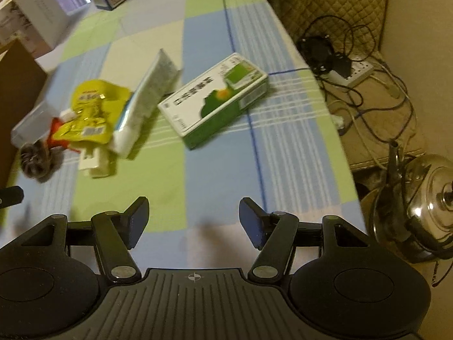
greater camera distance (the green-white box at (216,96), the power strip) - The power strip
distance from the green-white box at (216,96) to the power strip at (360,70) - 23.4 in
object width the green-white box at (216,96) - 2.4 in
